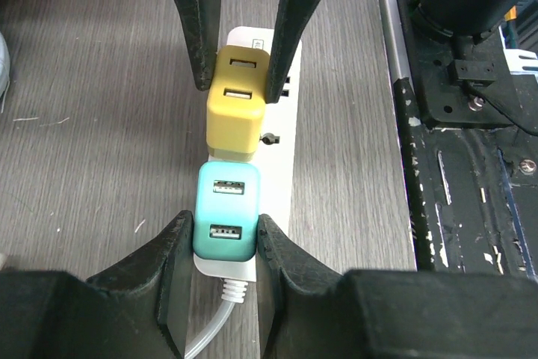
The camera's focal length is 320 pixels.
What's the minimum gripper opening that fits around the teal plug at (x=229, y=185)? I need it in cm. Just the number.
=> 2.5
i need the depth for the yellow plug at (x=235, y=105)
I need it in cm. Just the number.
=> 13.9
Give an estimate of the overall length of the teal plug at (x=229, y=185). I need it in cm. Just the number.
=> 4.0
Compute the depth of the white socket strip in camera coordinates. I need it in cm. Just the number.
=> 18.8
